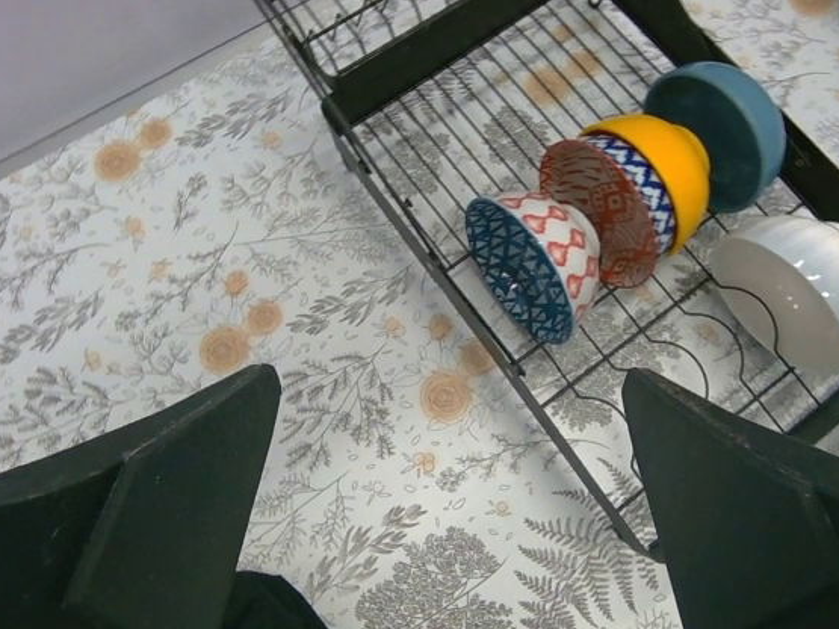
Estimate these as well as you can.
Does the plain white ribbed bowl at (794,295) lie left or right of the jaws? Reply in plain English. To grasp the plain white ribbed bowl at (794,295), the jaws have to slide right.
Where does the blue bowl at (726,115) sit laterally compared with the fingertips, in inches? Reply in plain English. The lateral offset of the blue bowl at (726,115) from the gripper fingertips is 7.2 in right.
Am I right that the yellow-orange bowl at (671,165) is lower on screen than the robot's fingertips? No.
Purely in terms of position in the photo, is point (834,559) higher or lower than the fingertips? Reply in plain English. In the photo, point (834,559) appears lower than the fingertips.
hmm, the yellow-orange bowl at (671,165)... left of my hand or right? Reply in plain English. From the hand's current position, the yellow-orange bowl at (671,165) is to the right.
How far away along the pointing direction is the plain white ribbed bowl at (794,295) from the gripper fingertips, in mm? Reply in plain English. Along the gripper's pointing direction, the plain white ribbed bowl at (794,295) lies ahead of the fingertips by 165 mm.
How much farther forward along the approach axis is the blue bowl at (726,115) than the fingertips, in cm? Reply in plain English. The approach-axis offset between the TCP and the blue bowl at (726,115) is 27.1 cm.
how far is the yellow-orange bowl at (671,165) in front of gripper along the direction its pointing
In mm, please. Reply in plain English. For the fingertips to be even with the yellow-orange bowl at (671,165), the arm must advance 235 mm.
